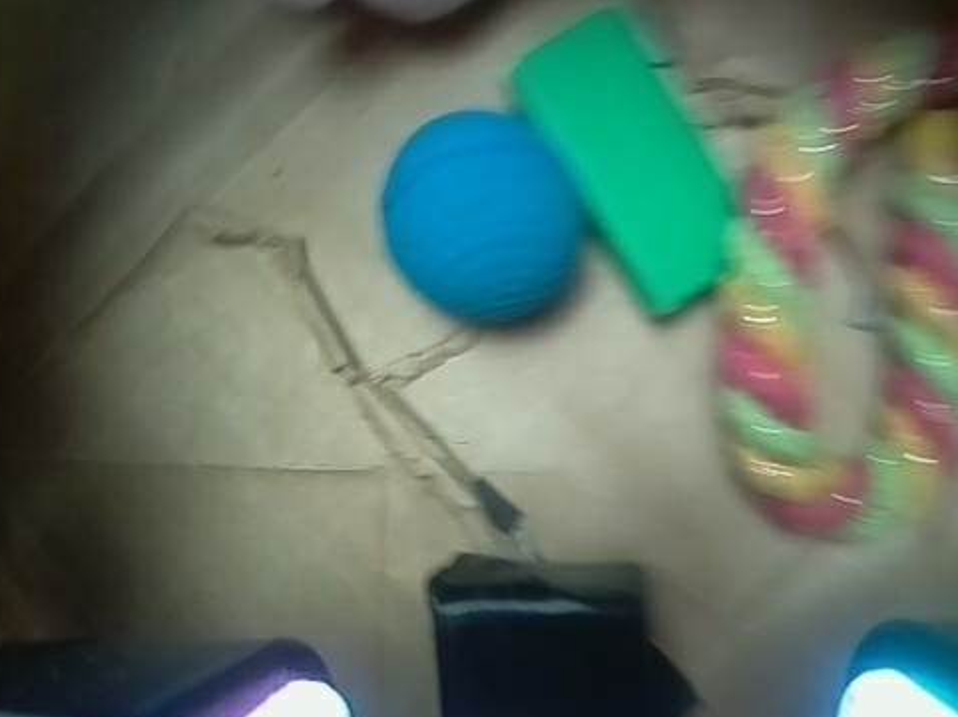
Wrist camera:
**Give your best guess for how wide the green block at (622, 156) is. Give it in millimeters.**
Something like 28 millimeters.

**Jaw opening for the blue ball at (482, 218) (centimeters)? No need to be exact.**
It measures about 4 centimeters.

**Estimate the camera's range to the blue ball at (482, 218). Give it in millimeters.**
I'd say 126 millimeters.

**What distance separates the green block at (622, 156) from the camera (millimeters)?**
I'd estimate 140 millimeters.

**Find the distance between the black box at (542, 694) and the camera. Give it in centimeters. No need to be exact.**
The depth is 14 centimeters.

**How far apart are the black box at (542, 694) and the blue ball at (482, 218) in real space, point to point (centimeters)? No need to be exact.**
About 10 centimeters apart.

